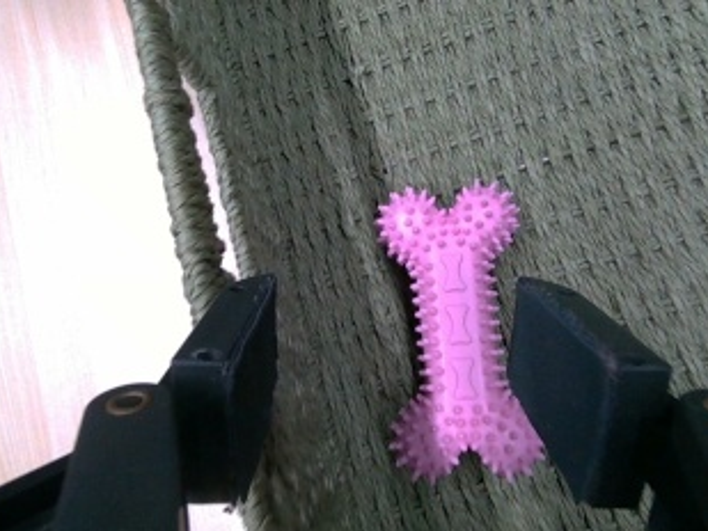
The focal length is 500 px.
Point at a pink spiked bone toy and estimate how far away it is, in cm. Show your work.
Pixel: (461, 417)
Edge pixels: (442, 210), (466, 449)
Span in the image = √((466 - 442)² + (449 - 210)²) = 240 px
True span ≈ 9.2 cm
Distance from the camera = focal length · true span / span in the image = 500 · 9.2 / 240 = 19.2 cm
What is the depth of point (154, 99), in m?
0.128
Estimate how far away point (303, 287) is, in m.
0.233
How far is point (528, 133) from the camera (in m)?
0.230
